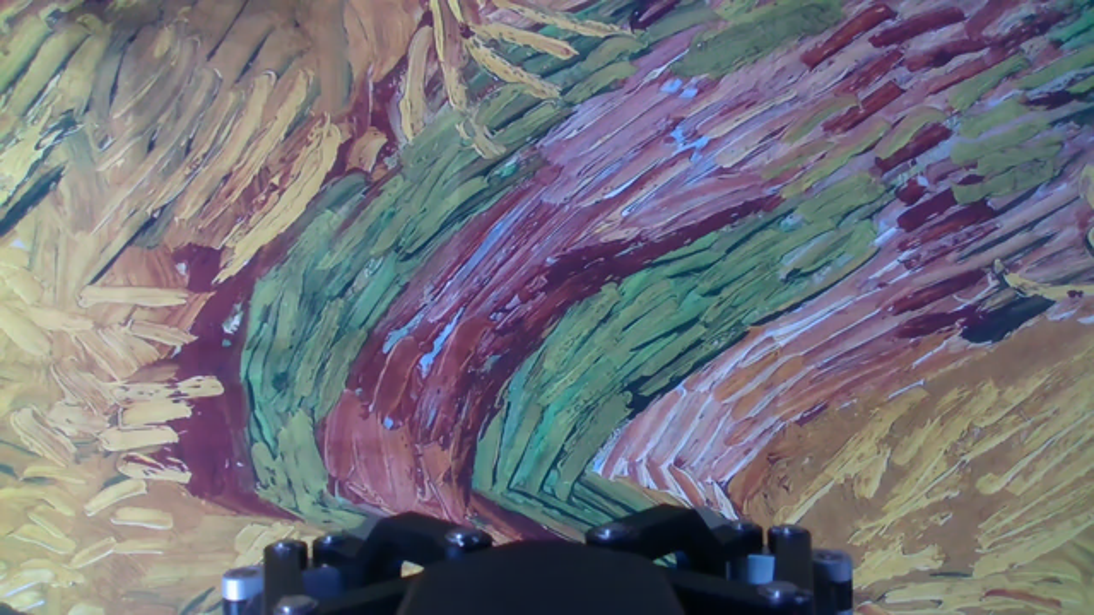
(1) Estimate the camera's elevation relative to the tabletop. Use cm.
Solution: approx. 42.6 cm
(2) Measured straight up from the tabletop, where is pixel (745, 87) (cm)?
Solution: approx. 0.0 cm
